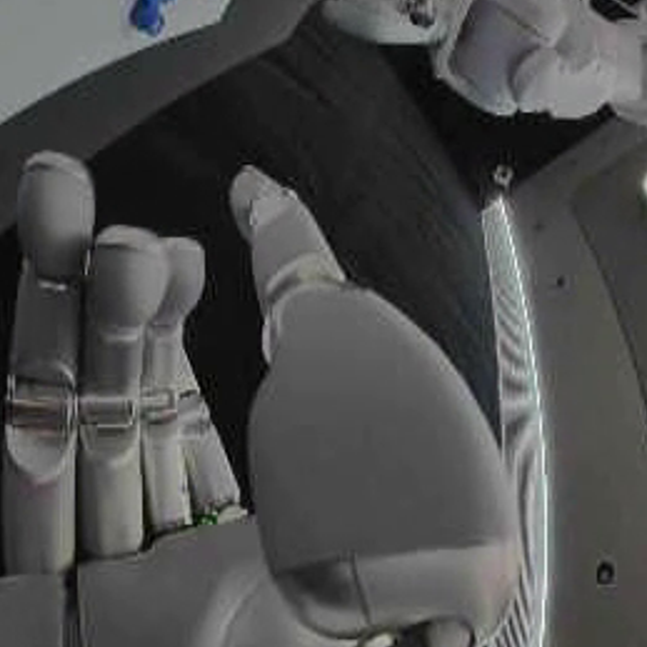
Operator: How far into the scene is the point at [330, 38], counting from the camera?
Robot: about 70.1 in
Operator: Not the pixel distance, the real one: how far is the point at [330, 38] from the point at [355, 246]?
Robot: about 51.0 in
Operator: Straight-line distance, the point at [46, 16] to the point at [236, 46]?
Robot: about 15.5 in
